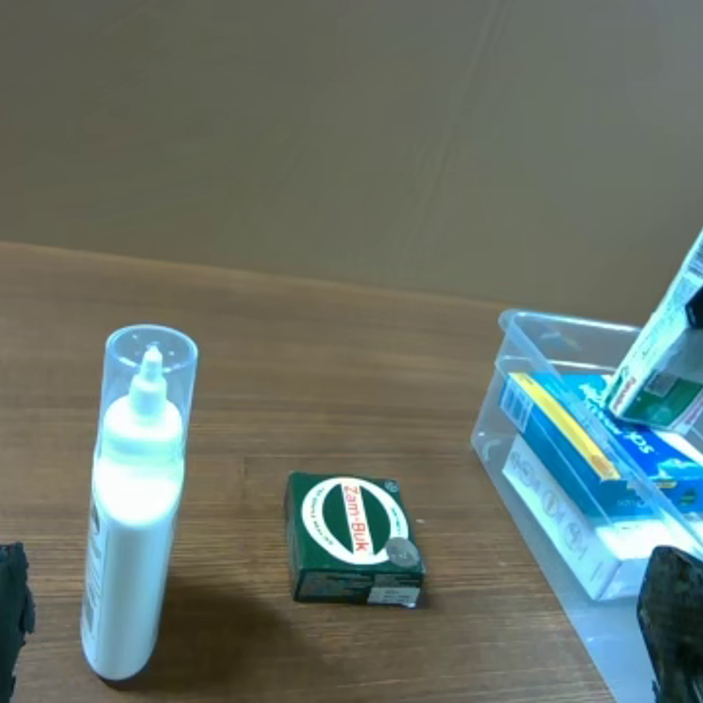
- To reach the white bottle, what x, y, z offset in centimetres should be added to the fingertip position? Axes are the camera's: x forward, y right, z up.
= [11.0, -6.6, -1.3]
